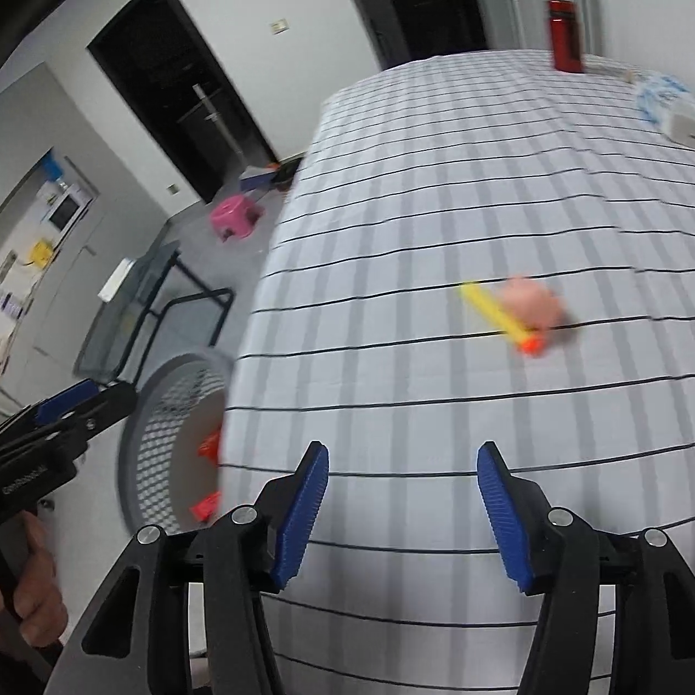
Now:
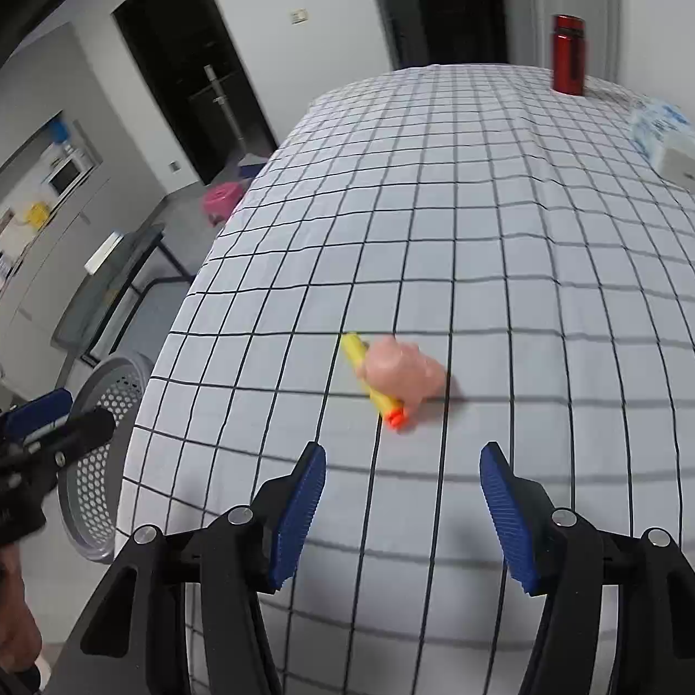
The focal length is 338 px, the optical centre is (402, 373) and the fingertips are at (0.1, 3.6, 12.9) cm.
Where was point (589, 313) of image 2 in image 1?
[648, 252]
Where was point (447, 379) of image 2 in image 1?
[559, 311]
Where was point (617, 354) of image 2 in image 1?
[679, 282]
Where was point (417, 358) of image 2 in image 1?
[542, 291]
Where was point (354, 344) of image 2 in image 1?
[474, 289]
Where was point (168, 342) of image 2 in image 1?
[257, 321]
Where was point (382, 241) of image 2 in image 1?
[459, 208]
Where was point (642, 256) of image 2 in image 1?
[675, 206]
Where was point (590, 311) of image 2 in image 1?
[648, 251]
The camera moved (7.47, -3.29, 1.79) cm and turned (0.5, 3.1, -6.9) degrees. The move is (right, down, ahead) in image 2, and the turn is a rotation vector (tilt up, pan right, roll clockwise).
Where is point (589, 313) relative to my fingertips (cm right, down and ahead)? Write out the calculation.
Same point in image 1: (648, 252)
Lens distortion: too large to triangulate
Estimated depth ≈ 21.0 cm
Right of the camera ≈ 13.3 cm
Down from the camera ≈ -4.3 cm
From the fingertips = (right, down, depth) - fingertips = (13.3, -4.3, 21.0) - (0.1, 3.6, 12.9) = (13.2, -7.9, 8.1) cm
Would closing now pinch that exact spot? no
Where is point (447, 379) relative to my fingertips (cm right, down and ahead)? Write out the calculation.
Same point in image 1: (559, 311)
Lens distortion: too large to triangulate
Estimated depth ≈ 20.6 cm
Right of the camera = (x - centre x) · depth / focal length = (447 - 402) · 20.6 / 338 = 2.7 cm
Down from the camera = (y - centre y) · depth / focal length = (379 - 373) · 20.6 / 338 = 0.4 cm
From the fingertips = (right, down, depth) - fingertips = (2.7, 0.4, 20.6) - (0.1, 3.6, 12.9) = (2.6, -3.2, 7.7) cm
Would closing now pinch that exact spot? no
